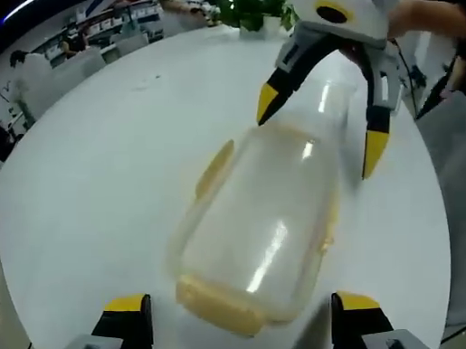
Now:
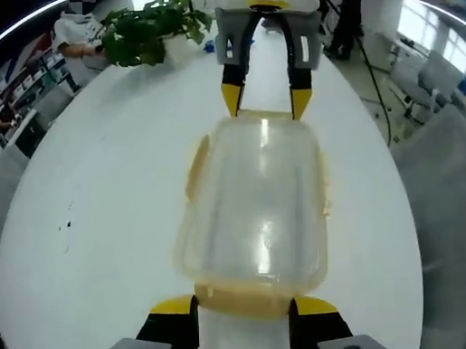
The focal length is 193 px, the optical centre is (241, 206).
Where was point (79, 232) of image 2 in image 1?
[166, 80]
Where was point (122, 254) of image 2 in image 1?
[208, 87]
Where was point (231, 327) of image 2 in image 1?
[287, 128]
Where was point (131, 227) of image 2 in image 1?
[222, 79]
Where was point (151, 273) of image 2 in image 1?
[231, 95]
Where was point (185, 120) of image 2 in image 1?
[274, 57]
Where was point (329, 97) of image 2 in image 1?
hidden
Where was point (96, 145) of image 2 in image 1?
[195, 54]
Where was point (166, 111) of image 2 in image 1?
[259, 52]
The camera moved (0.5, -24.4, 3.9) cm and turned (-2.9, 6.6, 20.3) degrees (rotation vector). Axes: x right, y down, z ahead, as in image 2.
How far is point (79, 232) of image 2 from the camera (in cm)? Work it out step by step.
Match in image 1: (166, 80)
Lens distortion: too large to triangulate
Depth by eye ~ 23.8 cm
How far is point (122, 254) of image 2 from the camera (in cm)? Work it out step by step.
Match in image 1: (208, 87)
Lens distortion: too large to triangulate
Depth by eye ~ 21.9 cm
